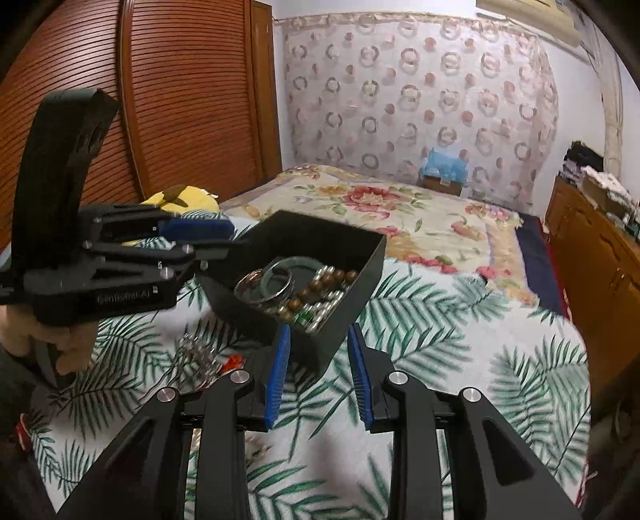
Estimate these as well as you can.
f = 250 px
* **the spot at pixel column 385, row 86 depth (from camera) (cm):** 148
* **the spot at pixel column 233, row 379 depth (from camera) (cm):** 7
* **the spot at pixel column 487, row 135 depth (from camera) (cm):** 132
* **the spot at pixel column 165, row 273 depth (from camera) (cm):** 10
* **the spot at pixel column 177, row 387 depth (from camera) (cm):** 17
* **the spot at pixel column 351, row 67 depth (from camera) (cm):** 148
